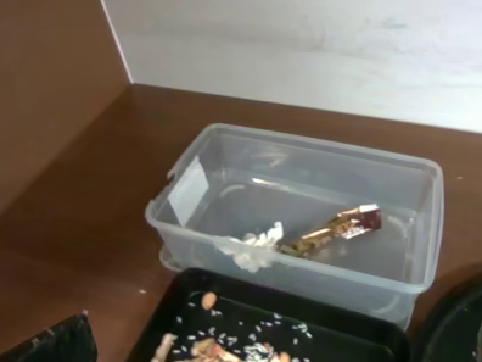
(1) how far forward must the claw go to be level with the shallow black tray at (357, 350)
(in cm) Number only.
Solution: 24.2
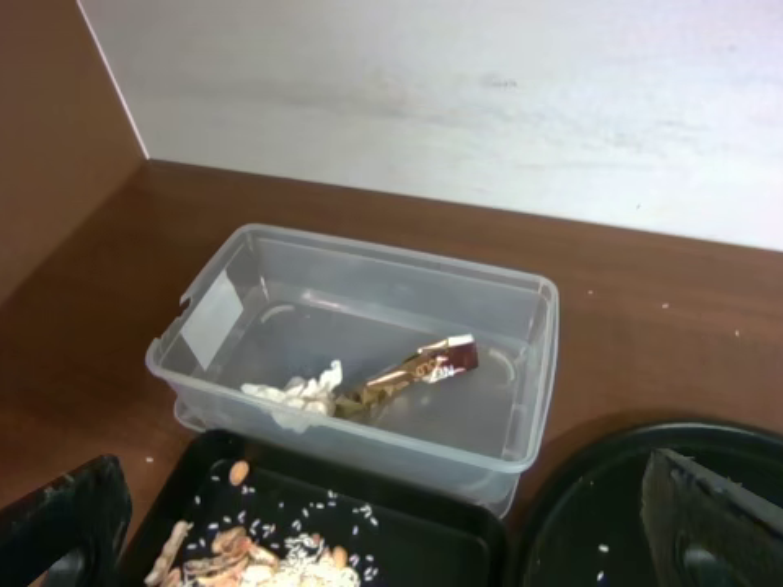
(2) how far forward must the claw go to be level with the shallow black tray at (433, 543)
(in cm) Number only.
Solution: 21.8
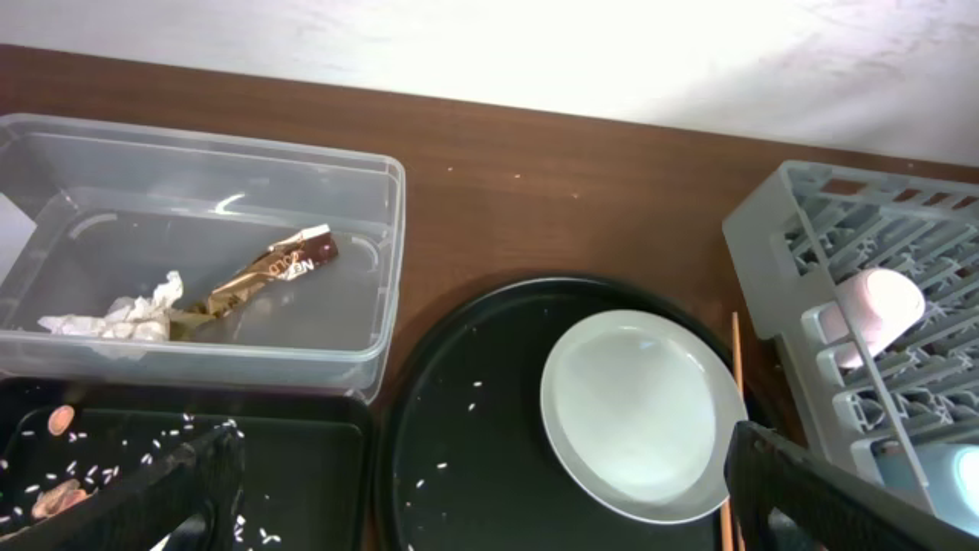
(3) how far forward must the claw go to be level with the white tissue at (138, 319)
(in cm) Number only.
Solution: 25.1
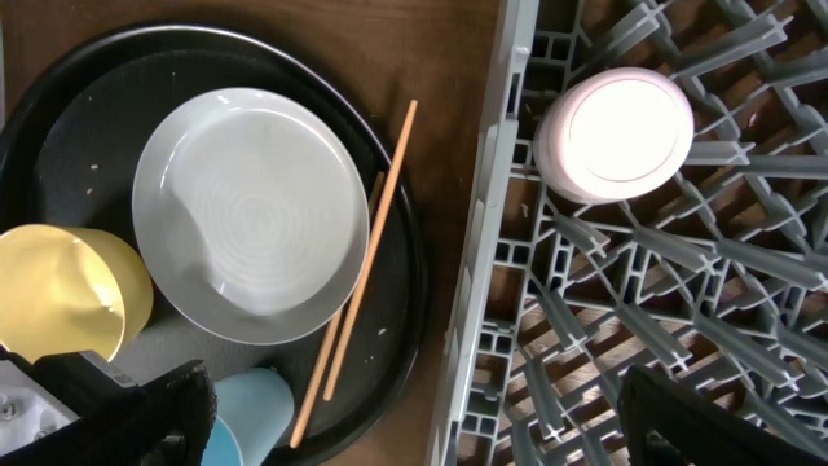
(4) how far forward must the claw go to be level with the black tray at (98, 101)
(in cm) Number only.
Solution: 26.3
